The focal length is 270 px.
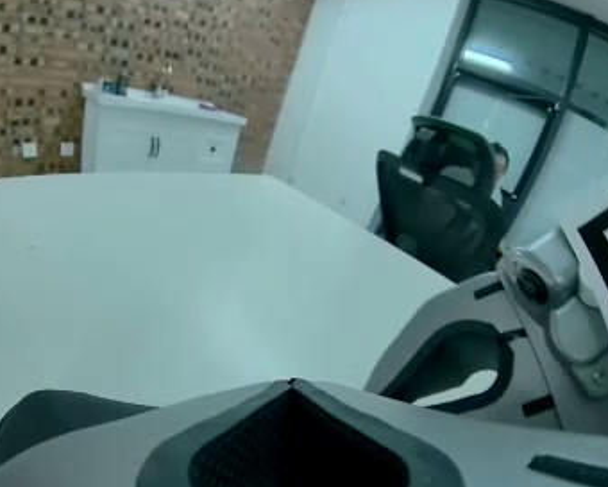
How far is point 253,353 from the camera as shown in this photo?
0.186m

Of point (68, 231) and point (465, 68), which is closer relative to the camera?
point (68, 231)

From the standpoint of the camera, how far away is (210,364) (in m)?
0.165

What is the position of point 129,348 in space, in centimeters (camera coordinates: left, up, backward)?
(11.2, -6.8, -14.9)

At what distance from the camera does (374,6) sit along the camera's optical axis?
1.777 metres

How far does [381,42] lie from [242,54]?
3.621ft

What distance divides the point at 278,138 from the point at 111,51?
1.633 meters

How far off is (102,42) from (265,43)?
4.263ft

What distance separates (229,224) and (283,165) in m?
2.365

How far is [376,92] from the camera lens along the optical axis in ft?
6.347

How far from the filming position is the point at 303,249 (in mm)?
355

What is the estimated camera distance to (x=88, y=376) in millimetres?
120

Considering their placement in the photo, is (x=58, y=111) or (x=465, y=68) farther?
(x=465, y=68)

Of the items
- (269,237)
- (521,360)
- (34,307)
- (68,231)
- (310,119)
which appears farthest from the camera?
(310,119)

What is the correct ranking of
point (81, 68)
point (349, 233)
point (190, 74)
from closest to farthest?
point (349, 233), point (81, 68), point (190, 74)

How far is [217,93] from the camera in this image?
1.933m

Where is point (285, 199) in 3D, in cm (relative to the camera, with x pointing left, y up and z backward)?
(3.5, 8.4, -51.1)

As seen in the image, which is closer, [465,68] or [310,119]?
[465,68]

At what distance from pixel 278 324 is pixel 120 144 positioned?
4.957ft

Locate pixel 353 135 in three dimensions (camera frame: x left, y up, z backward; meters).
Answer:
(-0.406, 0.880, -2.120)

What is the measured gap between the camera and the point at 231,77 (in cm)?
194.7

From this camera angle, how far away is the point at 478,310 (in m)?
0.135

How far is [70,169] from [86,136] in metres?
0.275
